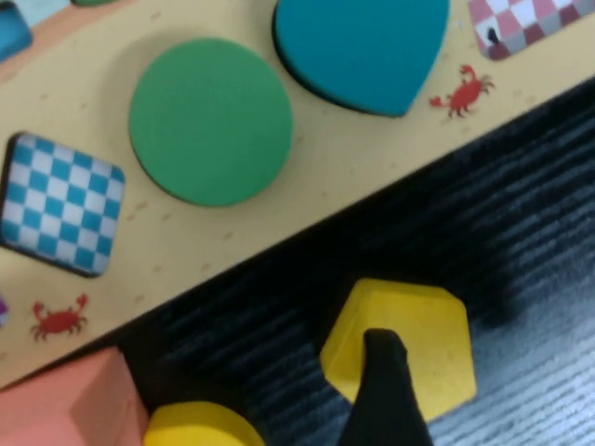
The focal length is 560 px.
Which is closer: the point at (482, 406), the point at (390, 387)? the point at (390, 387)
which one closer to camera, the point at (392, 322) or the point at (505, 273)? the point at (392, 322)
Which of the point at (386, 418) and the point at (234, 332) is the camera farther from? the point at (234, 332)
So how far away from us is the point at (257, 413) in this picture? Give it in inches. 5.5 inches
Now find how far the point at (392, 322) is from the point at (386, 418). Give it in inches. 1.8 inches
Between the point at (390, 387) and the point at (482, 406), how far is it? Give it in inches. 2.9 inches
